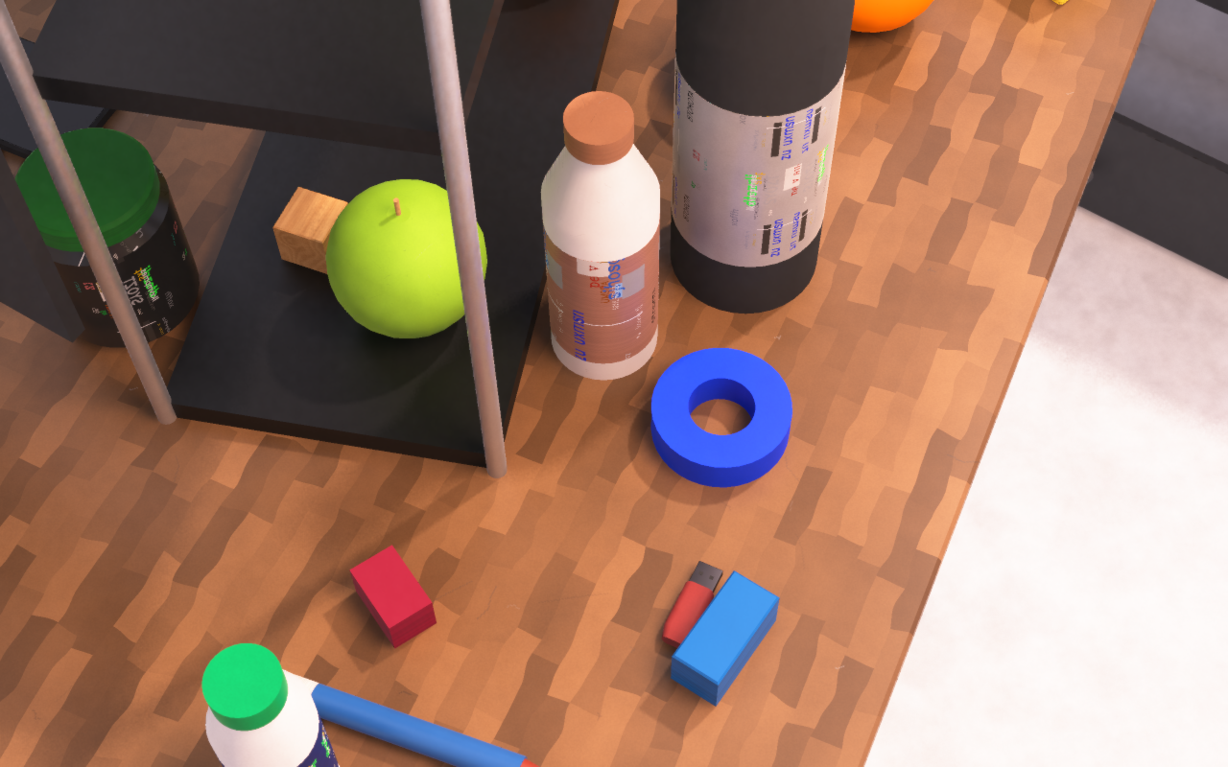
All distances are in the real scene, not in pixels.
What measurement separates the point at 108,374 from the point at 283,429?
0.098 meters

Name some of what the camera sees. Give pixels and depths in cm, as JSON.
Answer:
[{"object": "block", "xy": [724, 638], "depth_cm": 76.8}, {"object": "bottle", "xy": [602, 242], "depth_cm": 77.5}]

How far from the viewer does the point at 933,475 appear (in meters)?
0.840

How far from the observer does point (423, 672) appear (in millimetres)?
788

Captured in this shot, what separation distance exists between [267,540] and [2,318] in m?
0.195

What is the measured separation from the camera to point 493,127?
3.089 feet

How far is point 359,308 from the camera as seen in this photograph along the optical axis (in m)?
0.829

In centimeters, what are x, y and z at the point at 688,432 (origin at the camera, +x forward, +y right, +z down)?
(83.2, 3.5, 2.3)

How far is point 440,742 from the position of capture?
75.6cm

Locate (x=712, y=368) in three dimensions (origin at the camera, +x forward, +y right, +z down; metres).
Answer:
(0.851, 0.047, -0.007)

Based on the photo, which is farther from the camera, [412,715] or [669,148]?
[669,148]

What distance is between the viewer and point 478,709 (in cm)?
77.9

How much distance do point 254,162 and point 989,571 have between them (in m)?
1.062

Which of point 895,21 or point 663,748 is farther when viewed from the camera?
point 895,21

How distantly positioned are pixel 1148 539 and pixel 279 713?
130.9cm

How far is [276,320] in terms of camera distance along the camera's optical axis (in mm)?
876

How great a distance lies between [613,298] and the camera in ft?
2.666

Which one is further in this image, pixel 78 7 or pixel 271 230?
pixel 271 230
